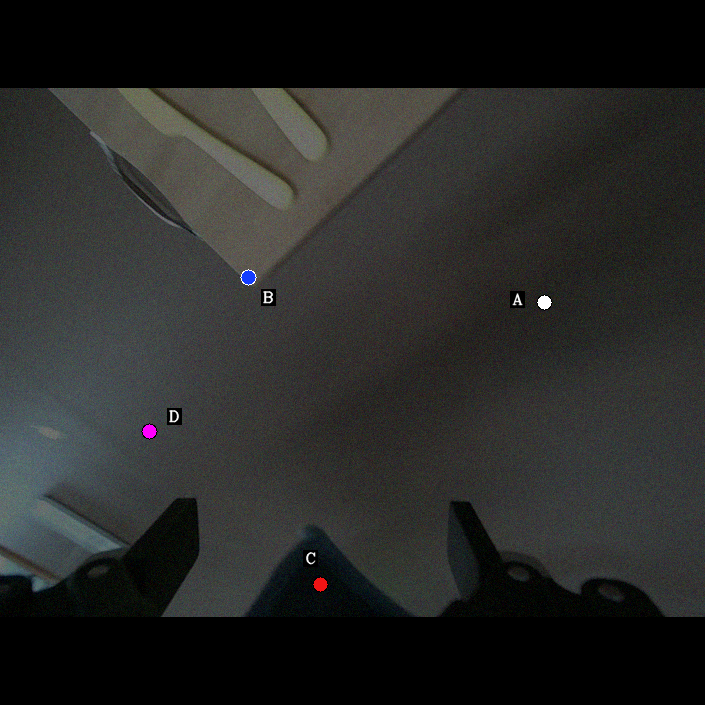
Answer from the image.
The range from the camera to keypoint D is 593 millimeters.
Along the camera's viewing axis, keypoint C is 148 millimeters out.
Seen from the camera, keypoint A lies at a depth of 346 millimeters.
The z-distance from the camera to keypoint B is 395 millimeters.
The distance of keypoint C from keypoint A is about 286 millimeters.
